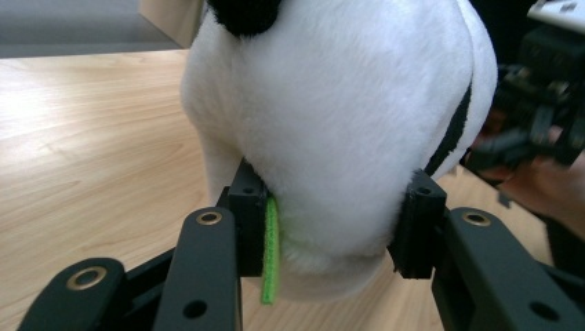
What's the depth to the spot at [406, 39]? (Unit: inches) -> 2.9 inches.
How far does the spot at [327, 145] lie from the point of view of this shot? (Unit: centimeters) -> 7.8 centimeters.
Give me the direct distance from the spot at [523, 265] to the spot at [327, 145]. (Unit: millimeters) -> 48 millimeters.
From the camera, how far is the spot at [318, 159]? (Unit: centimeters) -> 7.9 centimeters.
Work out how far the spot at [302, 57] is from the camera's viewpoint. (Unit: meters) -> 0.071 meters.
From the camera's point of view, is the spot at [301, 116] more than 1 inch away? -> Yep.
